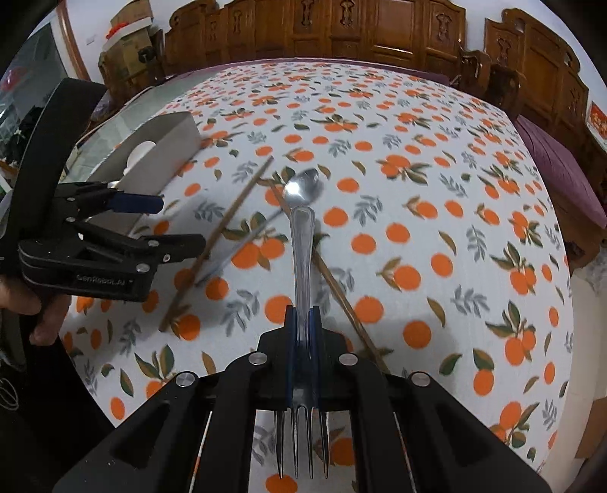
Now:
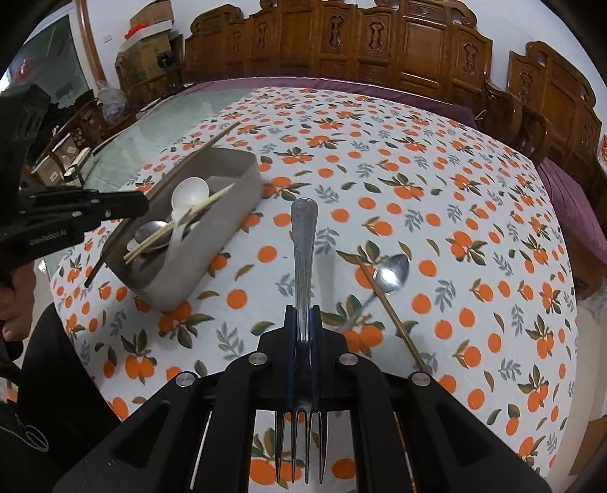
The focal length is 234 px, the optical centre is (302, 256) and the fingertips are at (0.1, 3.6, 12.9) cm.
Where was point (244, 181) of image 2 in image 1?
[176, 135]
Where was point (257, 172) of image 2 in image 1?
[196, 129]
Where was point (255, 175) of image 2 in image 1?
[189, 128]
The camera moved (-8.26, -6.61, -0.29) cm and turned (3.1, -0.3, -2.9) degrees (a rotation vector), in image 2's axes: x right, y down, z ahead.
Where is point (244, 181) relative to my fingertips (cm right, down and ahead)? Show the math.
Match in image 1: (176, 135)
Lens distortion: too large to triangulate
Depth ≈ 24.5 cm
Right of the camera ≈ -6.3 cm
Down from the camera ≈ -8.2 cm
From the fingertips = (right, down, depth) - fingertips = (-6.3, -8.2, 24.5) - (0.1, 3.6, 12.9) = (-6.4, -11.8, 11.6) cm
Between the fingers? no
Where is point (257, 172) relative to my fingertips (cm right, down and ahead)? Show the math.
Match in image 1: (196, 129)
Lens distortion: too large to triangulate
Depth ≈ 26.1 cm
Right of the camera ≈ -5.2 cm
Down from the camera ≈ -9.9 cm
From the fingertips = (right, down, depth) - fingertips = (-5.2, -9.9, 26.1) - (0.1, 3.6, 12.9) = (-5.3, -13.5, 13.2) cm
Between the fingers? no
